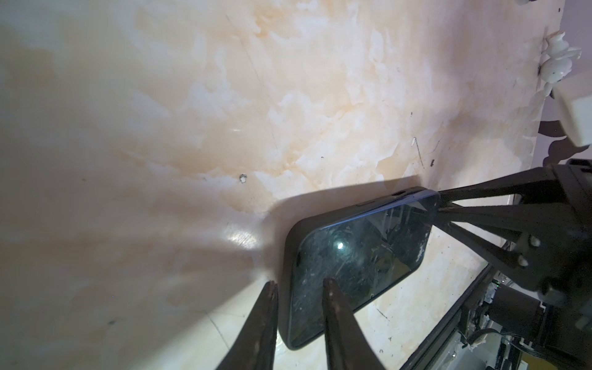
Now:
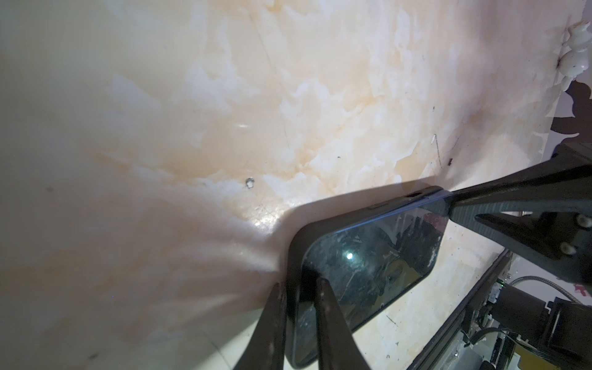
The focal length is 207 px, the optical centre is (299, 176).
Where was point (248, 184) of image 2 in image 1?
[241, 179]
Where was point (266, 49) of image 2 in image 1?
[255, 67]
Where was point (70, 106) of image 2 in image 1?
[101, 115]
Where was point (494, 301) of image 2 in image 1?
[490, 301]
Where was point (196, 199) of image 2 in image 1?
[197, 191]
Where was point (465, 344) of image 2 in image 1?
[463, 345]
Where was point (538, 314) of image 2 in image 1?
[533, 314]
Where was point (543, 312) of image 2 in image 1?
[537, 311]
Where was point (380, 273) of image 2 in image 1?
[370, 265]
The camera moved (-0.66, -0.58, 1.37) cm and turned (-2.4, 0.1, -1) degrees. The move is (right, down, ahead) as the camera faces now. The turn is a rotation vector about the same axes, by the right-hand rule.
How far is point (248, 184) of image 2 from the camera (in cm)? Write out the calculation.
In image 1: (241, 179)
Lens distortion: small
Without the rotation = (241, 179) rotated by (2.4, -0.1, 1) degrees = (241, 169)
Shift in y = 169 − 184 = -15 px
Pixels from centre = 169 − 176 = -7 px
Depth = (focal length × move down − pixels from centre × move ahead) / shift = (207 × (-0.58) − (-7) × 1.37) / (-15) = (-120.06 − (-9.59)) / (-15) = -110.47 / (-15) = 7.4 cm
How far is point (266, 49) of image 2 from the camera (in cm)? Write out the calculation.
In image 1: (255, 67)
Lens distortion: small, but non-square pixels can throw off triangulation
Estimated depth ≈ 7.1 cm
